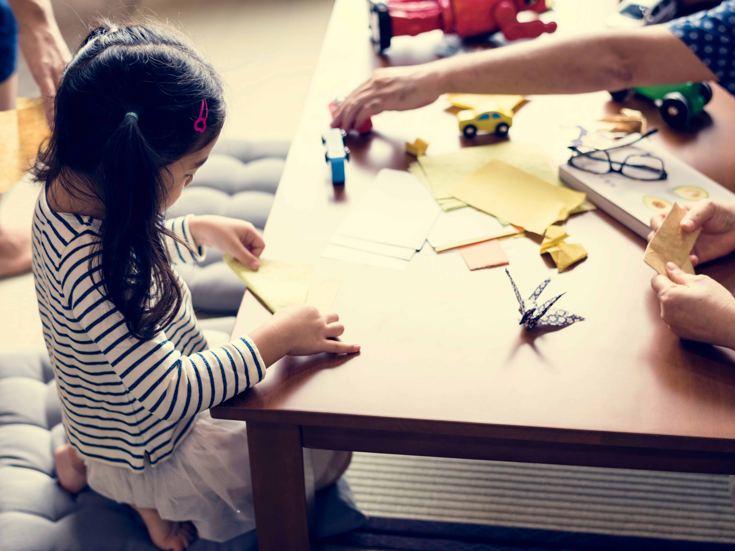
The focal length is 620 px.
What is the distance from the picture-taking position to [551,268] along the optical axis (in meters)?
0.89

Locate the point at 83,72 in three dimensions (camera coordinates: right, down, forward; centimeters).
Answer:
(-31, -22, 69)

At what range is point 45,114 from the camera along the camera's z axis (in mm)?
1131

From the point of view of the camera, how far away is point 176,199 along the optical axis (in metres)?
0.82

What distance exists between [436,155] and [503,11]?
49 cm

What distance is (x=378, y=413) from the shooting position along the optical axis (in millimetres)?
697

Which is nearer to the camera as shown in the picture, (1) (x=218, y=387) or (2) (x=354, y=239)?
(1) (x=218, y=387)

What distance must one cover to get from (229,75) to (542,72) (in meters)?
1.90

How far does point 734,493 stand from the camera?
1174mm

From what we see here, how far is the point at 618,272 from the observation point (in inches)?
34.4

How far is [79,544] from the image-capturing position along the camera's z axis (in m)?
0.94

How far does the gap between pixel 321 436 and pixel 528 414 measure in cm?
25

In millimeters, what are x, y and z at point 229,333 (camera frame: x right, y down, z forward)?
(-274, 115, 1232)

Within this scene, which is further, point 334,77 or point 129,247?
point 334,77

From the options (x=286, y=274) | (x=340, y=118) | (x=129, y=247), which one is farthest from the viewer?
(x=340, y=118)

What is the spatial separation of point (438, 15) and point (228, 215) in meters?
0.66

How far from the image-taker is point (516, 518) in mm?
1211

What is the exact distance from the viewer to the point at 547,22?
4.81 ft

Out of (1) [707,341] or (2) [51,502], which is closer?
(1) [707,341]

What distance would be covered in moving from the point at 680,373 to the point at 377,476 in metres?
0.73

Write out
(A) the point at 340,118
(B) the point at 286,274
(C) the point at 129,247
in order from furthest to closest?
(A) the point at 340,118 → (B) the point at 286,274 → (C) the point at 129,247

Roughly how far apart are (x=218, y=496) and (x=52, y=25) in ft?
3.49

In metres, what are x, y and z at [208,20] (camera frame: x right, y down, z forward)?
(-0.78, -1.26, 3.04)
